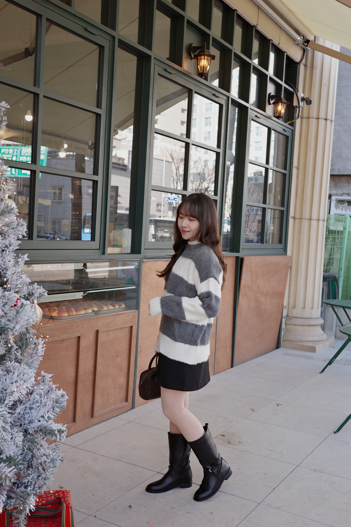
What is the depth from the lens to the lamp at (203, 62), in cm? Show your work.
Edges: (190, 43), (207, 76)
Physical span parallel to the image plane: about 30.5 cm
Apparent span = sqrt((207 - 190)^2 + (76 - 43)^2) = 37 px
Focal length: about 580 px
Distance = focal length * physical span / apparent span = 580 * 30.5 / 37 = 478.1 cm
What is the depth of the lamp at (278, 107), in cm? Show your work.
Edges: (280, 94), (280, 118)
Physical span parallel to the image plane: about 26.5 cm
Apparent span = 118 - 94 = 24 px
Distance = focal length * physical span / apparent span = 580 * 26.5 / 24 = 640.4 cm
